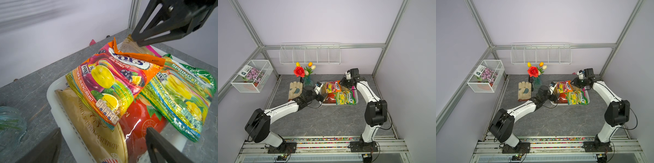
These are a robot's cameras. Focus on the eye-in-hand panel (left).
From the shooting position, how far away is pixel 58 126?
0.165 meters

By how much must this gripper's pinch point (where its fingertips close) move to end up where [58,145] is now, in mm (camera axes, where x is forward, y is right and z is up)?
(-6, -45, -11)

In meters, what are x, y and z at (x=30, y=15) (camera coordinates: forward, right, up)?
(0.296, -0.273, 0.215)

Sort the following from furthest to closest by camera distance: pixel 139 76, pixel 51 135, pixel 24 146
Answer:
pixel 24 146, pixel 139 76, pixel 51 135

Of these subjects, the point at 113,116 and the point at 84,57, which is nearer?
the point at 113,116

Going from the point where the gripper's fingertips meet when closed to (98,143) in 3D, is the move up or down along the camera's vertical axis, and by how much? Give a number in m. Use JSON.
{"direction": "down", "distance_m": 0.045}

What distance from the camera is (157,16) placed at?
5.30 inches

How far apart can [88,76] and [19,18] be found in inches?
13.37

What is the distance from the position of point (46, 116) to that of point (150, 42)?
1.088ft

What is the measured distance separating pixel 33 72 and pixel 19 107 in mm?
151

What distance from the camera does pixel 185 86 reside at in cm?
20.3

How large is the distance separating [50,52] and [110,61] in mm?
350

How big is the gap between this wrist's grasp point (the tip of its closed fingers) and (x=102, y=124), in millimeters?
63

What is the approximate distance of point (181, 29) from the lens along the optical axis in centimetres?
13.8

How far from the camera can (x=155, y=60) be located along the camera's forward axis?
7.13 inches

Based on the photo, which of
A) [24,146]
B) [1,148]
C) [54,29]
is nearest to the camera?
[1,148]

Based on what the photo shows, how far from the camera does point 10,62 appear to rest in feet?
1.028

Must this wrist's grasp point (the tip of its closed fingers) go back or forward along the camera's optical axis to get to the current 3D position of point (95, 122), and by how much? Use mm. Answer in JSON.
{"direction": "forward", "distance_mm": 62}

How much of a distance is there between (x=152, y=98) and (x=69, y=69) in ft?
1.130

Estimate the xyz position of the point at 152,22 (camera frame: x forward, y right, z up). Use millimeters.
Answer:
(140, 65, 82)

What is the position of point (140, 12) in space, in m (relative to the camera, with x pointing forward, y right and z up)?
(0.600, 0.200, 0.416)

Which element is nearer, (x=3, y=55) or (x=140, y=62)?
(x=140, y=62)

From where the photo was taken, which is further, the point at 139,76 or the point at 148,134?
the point at 139,76

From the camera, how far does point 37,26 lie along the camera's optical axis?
12.70 inches

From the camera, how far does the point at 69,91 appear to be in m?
0.180

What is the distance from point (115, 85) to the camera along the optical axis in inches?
6.21

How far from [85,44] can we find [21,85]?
1.112 feet
